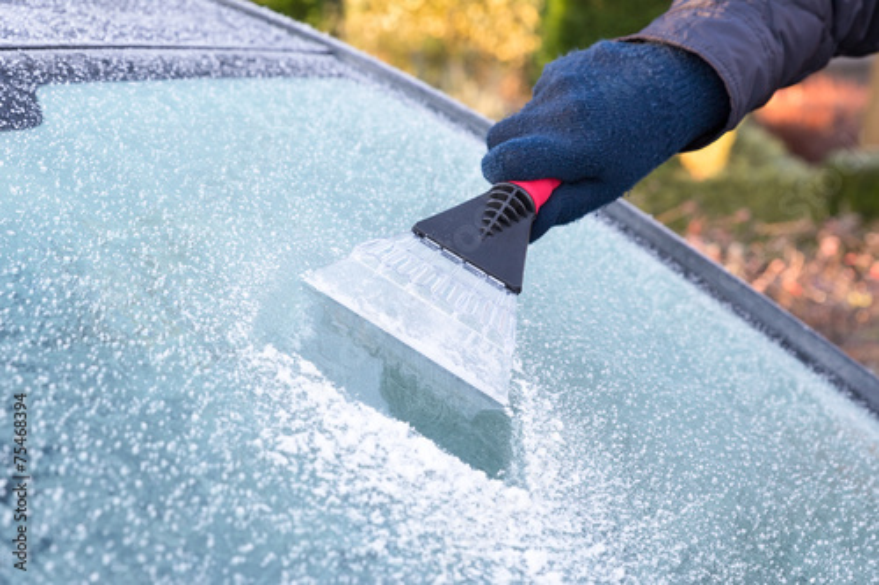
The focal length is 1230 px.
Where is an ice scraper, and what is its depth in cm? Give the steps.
Location: (449, 285)
Edges: (380, 329), (558, 183)
Size in pixels = √((558 − 380)² + (329 − 183)²) = 230 px
Physical size ≈ 10.0 cm
Depth = focal length × physical size / size in pixels = 1230 × 10.0 / 230 = 53.5 cm
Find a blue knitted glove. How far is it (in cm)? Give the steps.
Location: (605, 123)
Edges: (491, 181), (712, 69)
Size in pixels = √((712 − 491)² + (181 − 69)²) = 248 px
Physical size ≈ 12.1 cm
Depth = focal length × physical size / size in pixels = 1230 × 12.1 / 248 = 60.0 cm
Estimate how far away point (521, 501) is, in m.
0.472
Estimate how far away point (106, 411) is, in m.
0.434
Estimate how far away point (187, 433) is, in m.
0.439
